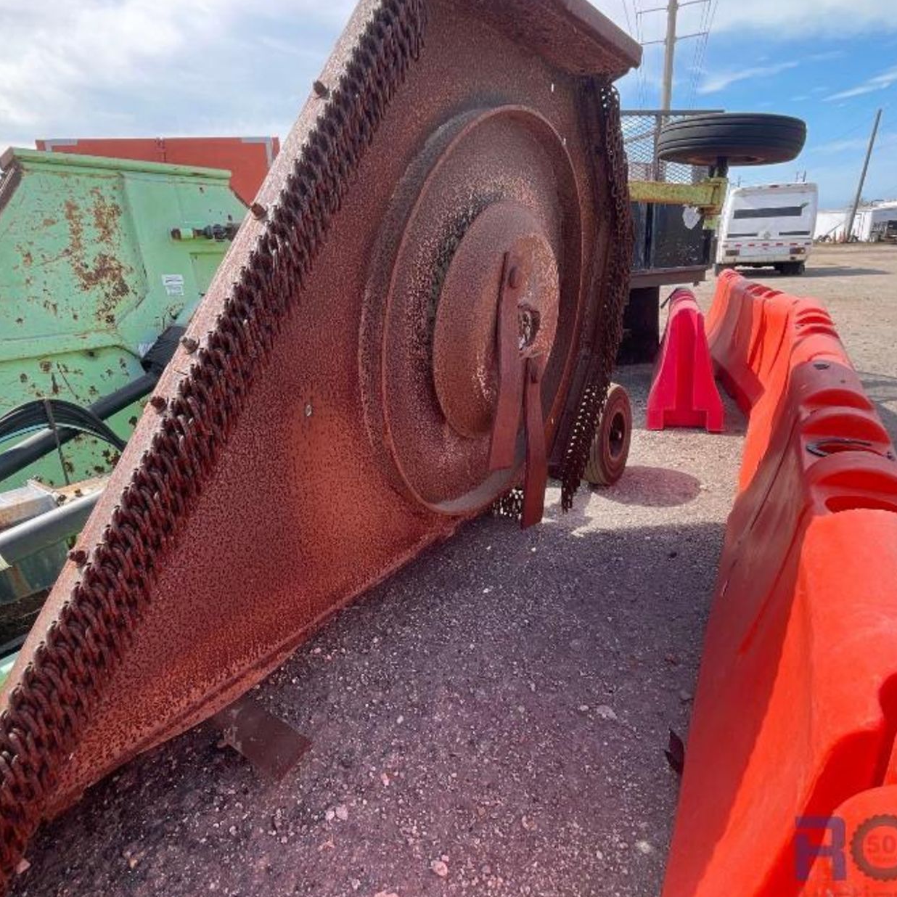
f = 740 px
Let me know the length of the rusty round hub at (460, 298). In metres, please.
0.94 m
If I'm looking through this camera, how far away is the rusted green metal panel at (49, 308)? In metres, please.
2.28 m
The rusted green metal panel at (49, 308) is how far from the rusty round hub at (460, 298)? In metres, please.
1.37 m
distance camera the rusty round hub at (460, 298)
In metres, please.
1.65 m
